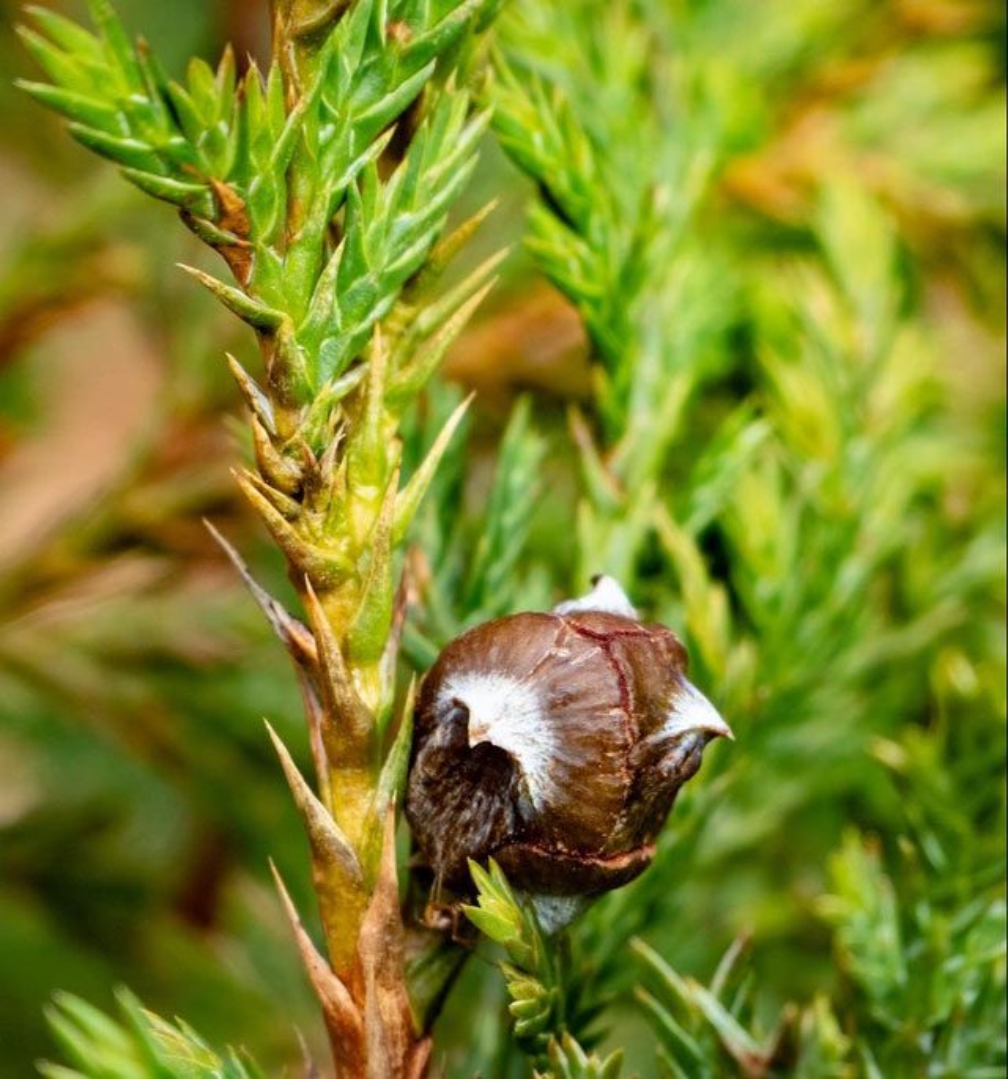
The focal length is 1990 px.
- What's the distance to the brown seed cone seen at column 555, row 750 from the camera position?
- 6.3 cm.
- Grasp planning: width of the brown seed cone seen at column 555, row 750?
- 1.1 cm.
